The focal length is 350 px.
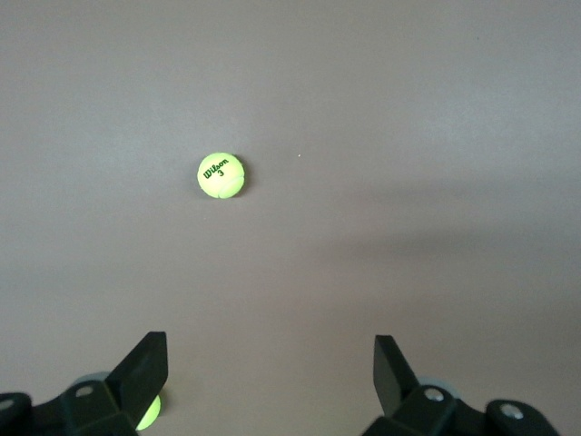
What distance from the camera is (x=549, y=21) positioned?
1.731 ft

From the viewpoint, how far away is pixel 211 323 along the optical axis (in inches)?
23.75

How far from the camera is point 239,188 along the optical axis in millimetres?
528

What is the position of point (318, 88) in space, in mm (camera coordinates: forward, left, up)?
(543, -38, 206)

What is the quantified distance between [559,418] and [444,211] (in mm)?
444

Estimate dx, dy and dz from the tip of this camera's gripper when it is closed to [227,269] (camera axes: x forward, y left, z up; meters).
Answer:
(0.424, 0.100, -0.017)

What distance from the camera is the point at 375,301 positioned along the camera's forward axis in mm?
597

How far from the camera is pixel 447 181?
1.857 feet

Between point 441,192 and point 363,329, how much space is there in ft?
0.868

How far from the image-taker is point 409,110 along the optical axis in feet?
1.798

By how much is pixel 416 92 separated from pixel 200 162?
35.6 cm

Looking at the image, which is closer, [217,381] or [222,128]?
[222,128]

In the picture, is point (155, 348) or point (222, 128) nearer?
point (155, 348)

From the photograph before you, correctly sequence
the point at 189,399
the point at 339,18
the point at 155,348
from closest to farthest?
the point at 155,348 → the point at 339,18 → the point at 189,399

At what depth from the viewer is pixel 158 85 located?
0.542m

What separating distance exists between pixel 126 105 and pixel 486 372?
755 mm

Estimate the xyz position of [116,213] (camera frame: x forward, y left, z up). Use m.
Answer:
(0.573, 0.289, 0.015)

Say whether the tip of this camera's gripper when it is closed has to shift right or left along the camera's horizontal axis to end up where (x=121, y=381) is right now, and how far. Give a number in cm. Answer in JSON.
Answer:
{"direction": "left", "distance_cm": 4.7}

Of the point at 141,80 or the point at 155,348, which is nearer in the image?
the point at 155,348

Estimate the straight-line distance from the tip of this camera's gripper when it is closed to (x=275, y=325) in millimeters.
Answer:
455

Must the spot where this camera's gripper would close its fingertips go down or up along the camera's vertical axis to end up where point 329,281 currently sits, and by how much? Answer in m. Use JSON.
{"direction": "down", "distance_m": 0.037}

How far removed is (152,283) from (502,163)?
60.7cm

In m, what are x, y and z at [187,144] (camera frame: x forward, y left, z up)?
(0.556, 0.168, 0.122)

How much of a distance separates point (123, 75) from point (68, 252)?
0.301 m

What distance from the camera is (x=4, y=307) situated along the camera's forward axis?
1.963ft

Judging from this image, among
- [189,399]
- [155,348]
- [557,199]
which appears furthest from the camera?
[189,399]

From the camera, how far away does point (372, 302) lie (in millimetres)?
598
